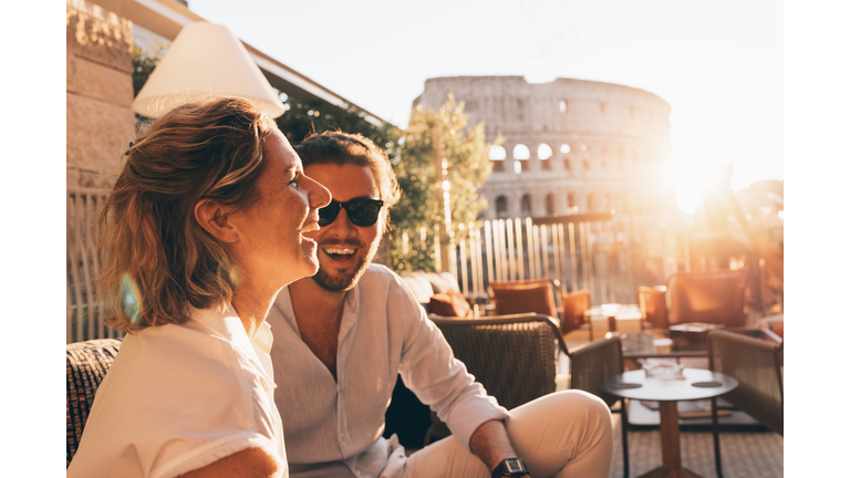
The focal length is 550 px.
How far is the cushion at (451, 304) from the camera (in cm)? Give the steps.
Edge pixels: (430, 307), (472, 310)
Physical size ≈ 31.4 cm
Size in pixels = √((472 − 430)² + (310 − 307)²) = 42 px
Distance from the camera = focal length × physical size ÷ size in pixels = 550 × 31.4 ÷ 42 = 411.2 cm
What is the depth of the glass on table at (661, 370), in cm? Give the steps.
Edge pixels: (642, 368), (683, 368)
Physical size ≈ 22.0 cm
Size in pixels = 683 − 642 = 41 px
Distance from the camera = focal length × physical size ÷ size in pixels = 550 × 22.0 ÷ 41 = 295.1 cm
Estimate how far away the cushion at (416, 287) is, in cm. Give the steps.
Edge pixels: (408, 273), (428, 302)
Physical size ≈ 34.0 cm
Size in pixels = √((428 − 408)² + (302 − 273)²) = 35 px
Distance from the camera = focal length × physical size ÷ size in pixels = 550 × 34.0 ÷ 35 = 534.3 cm
